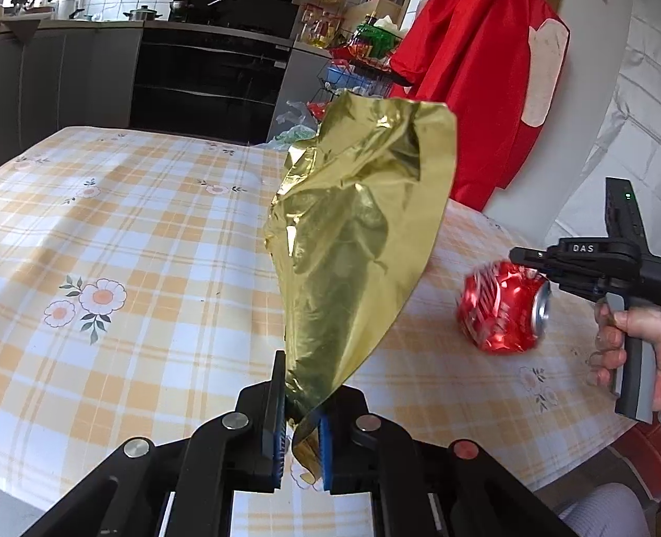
[INFO] the point at (89,168) z-depth: 13.0 in
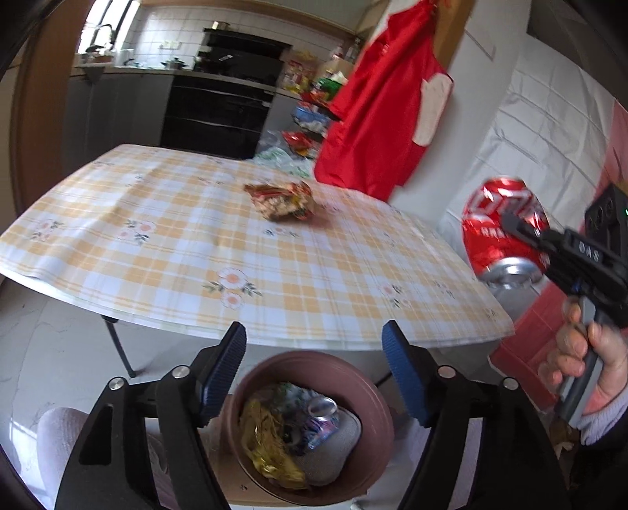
[INFO] the point at (259,162) z-depth: 51.8 in
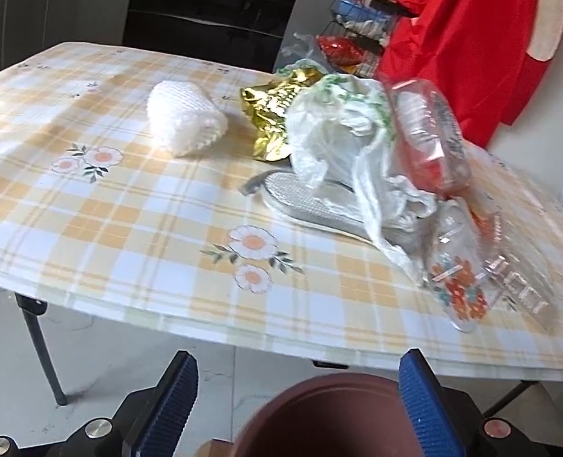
[INFO] the point at (495,318) z-depth: 11.9 in
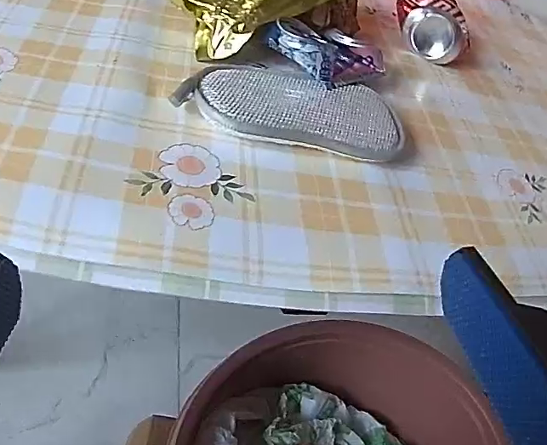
[INFO] the point at (326,248) z-depth: 12.0 in
